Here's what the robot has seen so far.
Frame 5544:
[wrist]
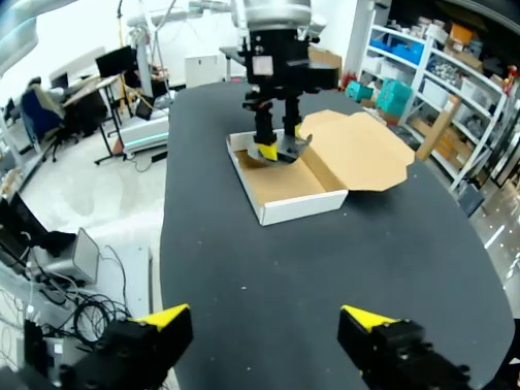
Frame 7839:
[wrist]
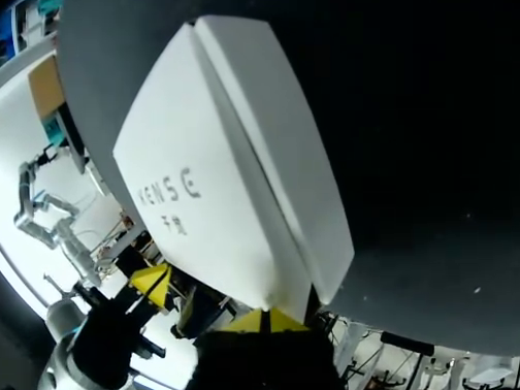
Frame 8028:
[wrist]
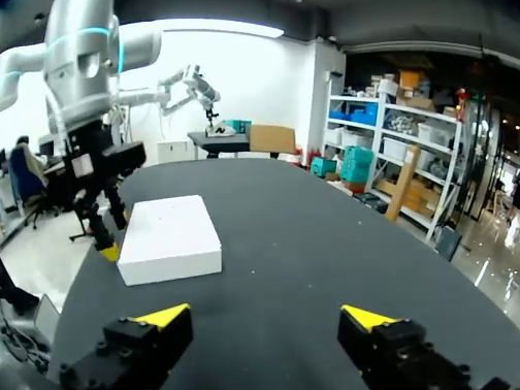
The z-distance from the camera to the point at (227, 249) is 13.6 in.
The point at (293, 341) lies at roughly 7.5 in from the camera.
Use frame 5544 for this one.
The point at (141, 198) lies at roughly 54.0 in from the camera.
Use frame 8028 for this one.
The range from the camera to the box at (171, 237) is 11.7 in.
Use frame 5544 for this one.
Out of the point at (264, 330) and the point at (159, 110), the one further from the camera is the point at (159, 110).
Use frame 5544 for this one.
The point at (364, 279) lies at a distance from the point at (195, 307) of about 9.0 in.
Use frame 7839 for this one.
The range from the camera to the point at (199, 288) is 102.2 in.
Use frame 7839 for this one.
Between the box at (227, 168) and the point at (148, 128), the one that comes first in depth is the box at (227, 168).
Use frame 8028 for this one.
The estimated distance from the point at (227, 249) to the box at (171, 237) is 3.8 in.
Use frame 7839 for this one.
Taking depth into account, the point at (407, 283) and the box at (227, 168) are 5.1 in apart.
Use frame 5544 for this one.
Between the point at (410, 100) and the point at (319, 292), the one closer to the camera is the point at (319, 292).
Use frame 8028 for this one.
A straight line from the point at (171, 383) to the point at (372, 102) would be 131.8 in long.
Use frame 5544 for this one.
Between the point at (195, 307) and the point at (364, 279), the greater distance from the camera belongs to the point at (364, 279).
